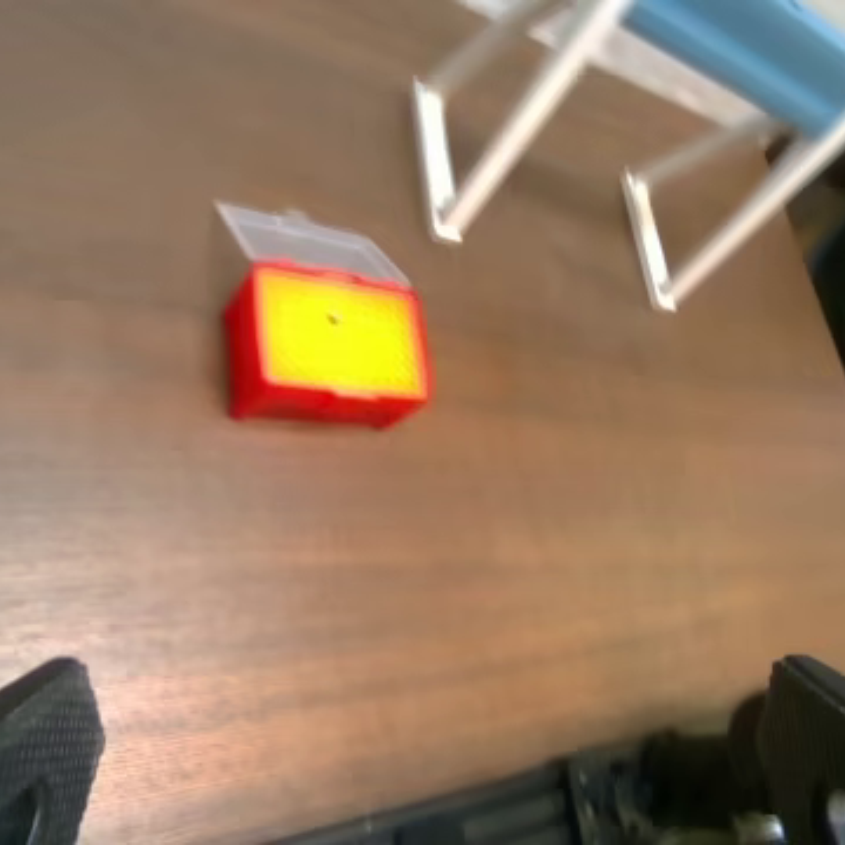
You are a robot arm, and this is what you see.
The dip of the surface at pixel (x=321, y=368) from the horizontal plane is 2 degrees.
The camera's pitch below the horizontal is 49 degrees.
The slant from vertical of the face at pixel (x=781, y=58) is 16 degrees.
